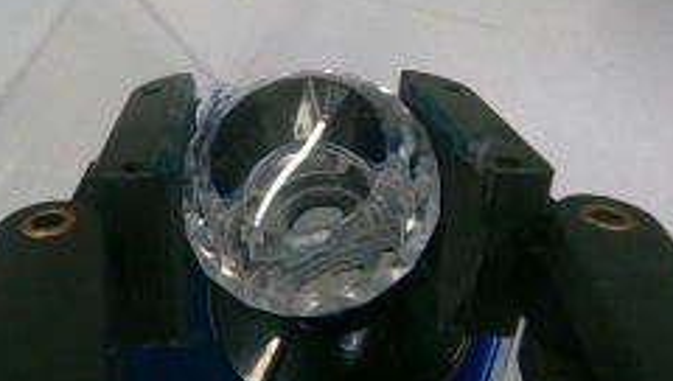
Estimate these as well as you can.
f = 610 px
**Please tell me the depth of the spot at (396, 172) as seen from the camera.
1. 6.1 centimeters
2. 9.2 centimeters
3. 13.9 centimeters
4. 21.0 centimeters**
2

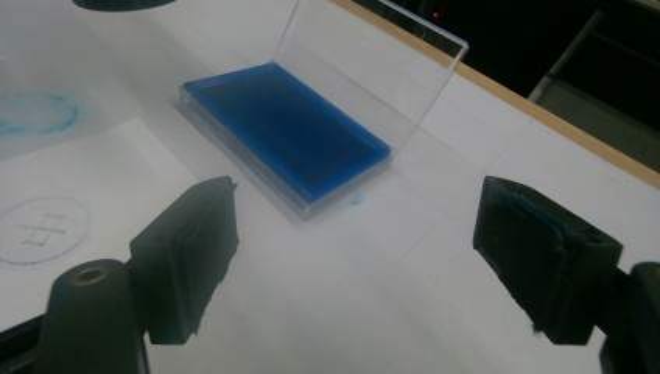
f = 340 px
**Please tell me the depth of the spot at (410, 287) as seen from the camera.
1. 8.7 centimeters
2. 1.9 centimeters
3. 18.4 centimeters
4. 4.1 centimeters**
3

